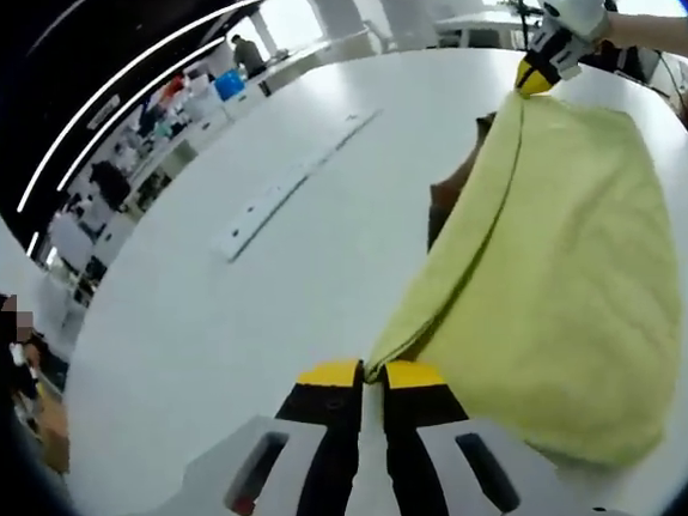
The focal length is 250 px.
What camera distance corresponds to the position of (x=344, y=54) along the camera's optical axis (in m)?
2.272

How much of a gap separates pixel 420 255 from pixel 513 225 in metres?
0.066

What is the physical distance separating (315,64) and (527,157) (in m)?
2.898

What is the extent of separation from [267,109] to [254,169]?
0.392m

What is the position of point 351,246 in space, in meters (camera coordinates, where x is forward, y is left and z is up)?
(0.191, -0.005, 0.009)

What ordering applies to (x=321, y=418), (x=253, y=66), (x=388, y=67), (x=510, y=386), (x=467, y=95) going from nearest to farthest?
(x=321, y=418), (x=510, y=386), (x=467, y=95), (x=388, y=67), (x=253, y=66)

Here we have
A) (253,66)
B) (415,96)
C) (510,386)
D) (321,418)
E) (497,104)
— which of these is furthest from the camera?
(253,66)

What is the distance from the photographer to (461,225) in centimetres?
14.8

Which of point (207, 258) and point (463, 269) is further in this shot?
point (207, 258)

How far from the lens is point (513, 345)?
10.0cm

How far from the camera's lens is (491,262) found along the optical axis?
0.131 meters

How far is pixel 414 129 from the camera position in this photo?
0.259 meters

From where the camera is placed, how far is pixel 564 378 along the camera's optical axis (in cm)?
7.7

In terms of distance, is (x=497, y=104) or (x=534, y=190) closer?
(x=534, y=190)

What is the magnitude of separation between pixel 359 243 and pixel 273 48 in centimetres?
574.6

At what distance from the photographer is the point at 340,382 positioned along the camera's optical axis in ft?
0.291

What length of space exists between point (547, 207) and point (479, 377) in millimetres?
120

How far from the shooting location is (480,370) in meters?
0.102

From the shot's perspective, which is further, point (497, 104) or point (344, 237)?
point (497, 104)

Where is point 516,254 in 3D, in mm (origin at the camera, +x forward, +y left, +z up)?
(124, -100, 2)

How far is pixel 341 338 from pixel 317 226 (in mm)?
104

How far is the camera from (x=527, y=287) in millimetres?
111

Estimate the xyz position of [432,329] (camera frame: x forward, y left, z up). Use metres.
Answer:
(0.125, -0.046, -0.038)
